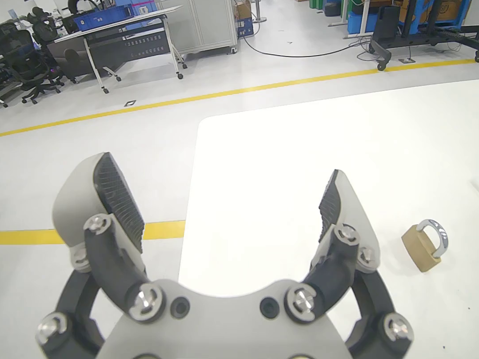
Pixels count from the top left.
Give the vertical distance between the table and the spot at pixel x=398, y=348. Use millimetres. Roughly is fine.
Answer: 202 millimeters
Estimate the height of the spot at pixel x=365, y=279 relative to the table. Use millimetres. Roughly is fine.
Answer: 199 millimeters
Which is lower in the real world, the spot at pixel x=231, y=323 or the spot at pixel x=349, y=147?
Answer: the spot at pixel x=349, y=147
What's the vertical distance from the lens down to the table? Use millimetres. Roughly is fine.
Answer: 288 millimeters
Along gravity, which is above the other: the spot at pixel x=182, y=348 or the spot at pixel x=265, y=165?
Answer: the spot at pixel x=182, y=348
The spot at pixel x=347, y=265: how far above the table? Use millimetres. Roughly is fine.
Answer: 208 millimeters
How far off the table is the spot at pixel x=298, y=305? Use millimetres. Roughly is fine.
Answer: 214 millimeters
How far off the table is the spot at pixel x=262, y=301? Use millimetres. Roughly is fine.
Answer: 214 millimeters
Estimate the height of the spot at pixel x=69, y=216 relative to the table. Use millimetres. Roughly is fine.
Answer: 224 millimeters
